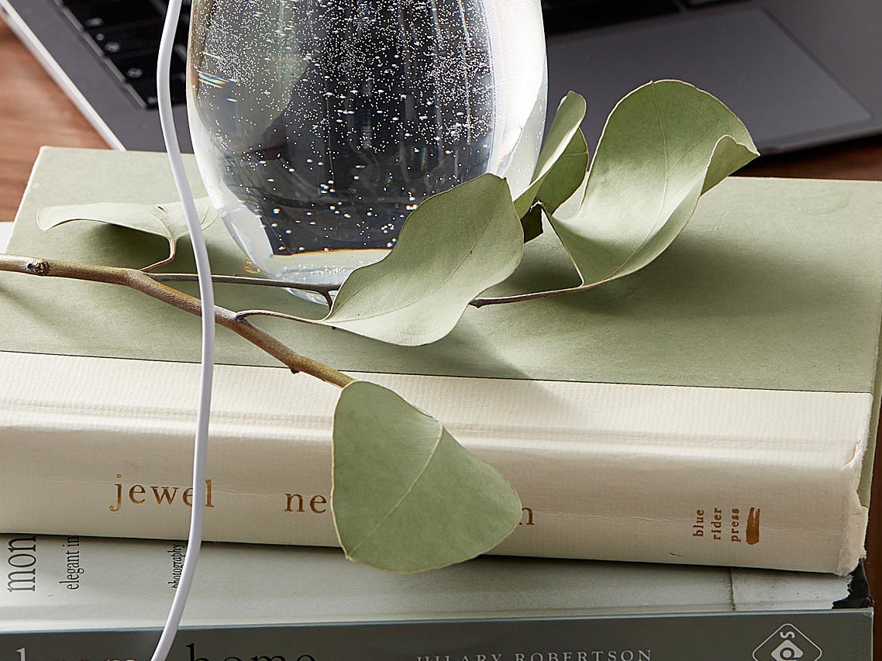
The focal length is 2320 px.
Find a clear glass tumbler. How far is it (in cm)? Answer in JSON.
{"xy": [355, 49], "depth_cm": 54.5}
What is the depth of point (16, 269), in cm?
57.8
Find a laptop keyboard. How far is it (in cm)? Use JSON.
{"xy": [125, 12], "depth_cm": 80.0}
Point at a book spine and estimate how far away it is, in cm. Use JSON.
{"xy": [522, 434], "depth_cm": 53.2}
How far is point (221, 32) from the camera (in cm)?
56.2
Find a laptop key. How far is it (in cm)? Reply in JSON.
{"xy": [608, 12], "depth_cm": 81.9}
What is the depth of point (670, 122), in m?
0.576
